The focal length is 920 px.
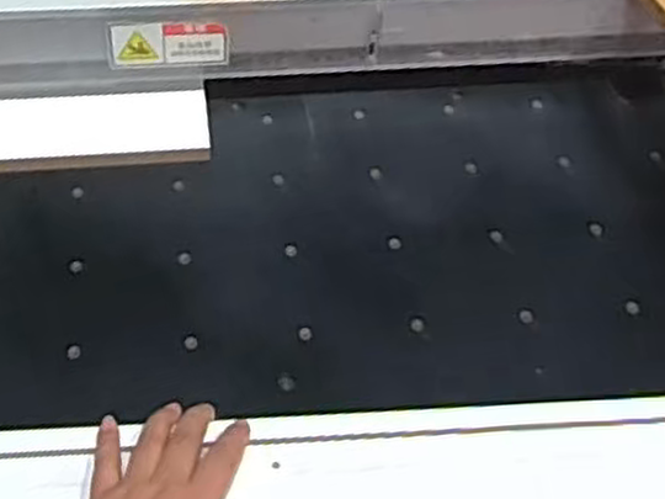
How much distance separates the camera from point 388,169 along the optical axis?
2.565 feet

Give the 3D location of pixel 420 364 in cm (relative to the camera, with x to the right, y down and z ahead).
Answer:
(6.1, 8.0, 66.9)

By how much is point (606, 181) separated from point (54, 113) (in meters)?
0.519

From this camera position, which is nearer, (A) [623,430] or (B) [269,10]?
(A) [623,430]

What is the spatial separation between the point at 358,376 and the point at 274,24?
0.978ft

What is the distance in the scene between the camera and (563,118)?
33.03 inches

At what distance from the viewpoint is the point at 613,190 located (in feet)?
2.593

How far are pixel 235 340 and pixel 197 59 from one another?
9.64 inches

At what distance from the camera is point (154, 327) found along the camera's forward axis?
0.670 metres

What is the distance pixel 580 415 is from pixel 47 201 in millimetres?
428

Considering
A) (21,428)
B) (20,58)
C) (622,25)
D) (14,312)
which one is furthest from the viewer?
(622,25)

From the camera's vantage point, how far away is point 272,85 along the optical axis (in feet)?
2.767

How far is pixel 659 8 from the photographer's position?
2.463ft

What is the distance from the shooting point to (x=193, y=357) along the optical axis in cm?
65.6

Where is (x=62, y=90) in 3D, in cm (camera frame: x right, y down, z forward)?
(-23.7, -13.9, 78.0)

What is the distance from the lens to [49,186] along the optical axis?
73.2 centimetres

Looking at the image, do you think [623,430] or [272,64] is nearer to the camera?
[623,430]

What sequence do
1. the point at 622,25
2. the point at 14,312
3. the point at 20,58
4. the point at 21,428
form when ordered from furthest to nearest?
1. the point at 622,25
2. the point at 20,58
3. the point at 14,312
4. the point at 21,428

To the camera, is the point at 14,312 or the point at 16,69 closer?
the point at 14,312

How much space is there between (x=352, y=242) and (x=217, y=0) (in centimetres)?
22.4

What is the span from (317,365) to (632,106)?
1.328ft

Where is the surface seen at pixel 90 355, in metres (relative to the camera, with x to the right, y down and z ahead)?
(-0.173, 0.075, 0.650)

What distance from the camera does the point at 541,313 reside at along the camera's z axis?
0.706 metres
